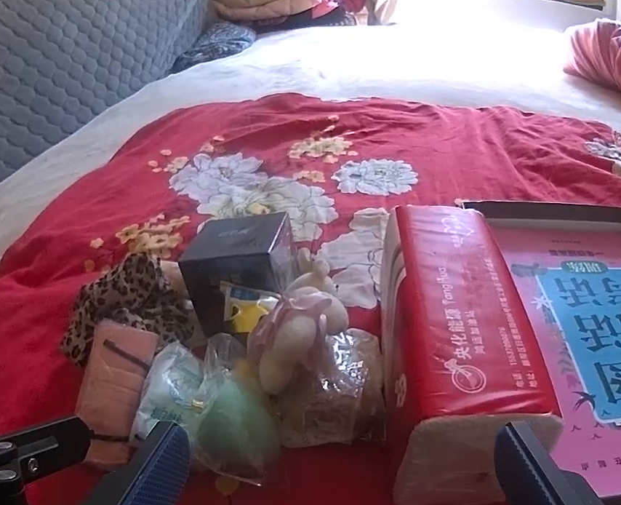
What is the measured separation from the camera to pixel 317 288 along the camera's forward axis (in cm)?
29.1

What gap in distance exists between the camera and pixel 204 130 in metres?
0.727

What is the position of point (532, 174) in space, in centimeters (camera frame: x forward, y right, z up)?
(52.8, 28.4, 10.8)

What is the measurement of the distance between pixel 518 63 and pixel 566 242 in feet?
3.215

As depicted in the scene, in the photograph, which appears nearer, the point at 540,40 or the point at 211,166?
the point at 211,166

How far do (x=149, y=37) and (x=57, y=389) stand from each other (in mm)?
1302

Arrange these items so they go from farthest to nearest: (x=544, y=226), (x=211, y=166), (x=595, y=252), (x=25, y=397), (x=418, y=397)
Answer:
(x=211, y=166)
(x=544, y=226)
(x=595, y=252)
(x=25, y=397)
(x=418, y=397)

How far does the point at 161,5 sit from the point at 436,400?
5.283ft

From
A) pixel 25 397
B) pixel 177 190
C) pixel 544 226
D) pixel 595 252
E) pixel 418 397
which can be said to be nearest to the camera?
pixel 418 397

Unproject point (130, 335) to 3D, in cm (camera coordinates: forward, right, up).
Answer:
(28.2, -12.2, -5.2)

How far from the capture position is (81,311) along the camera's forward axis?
30.2 centimetres

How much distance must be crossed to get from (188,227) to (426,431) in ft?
1.221

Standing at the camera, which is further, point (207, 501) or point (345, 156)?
point (345, 156)

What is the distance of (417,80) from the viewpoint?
944 millimetres

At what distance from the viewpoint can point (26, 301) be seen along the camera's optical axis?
1.263ft

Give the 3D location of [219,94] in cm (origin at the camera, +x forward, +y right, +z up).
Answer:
(95.8, -20.6, 35.9)

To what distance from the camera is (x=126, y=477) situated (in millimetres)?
84

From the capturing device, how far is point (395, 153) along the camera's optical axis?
0.609 meters

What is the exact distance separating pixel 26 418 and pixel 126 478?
282 millimetres

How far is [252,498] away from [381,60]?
114.5 centimetres

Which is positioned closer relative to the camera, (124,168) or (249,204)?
(249,204)

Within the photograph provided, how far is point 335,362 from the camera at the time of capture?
0.837ft

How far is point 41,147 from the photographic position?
0.835 meters
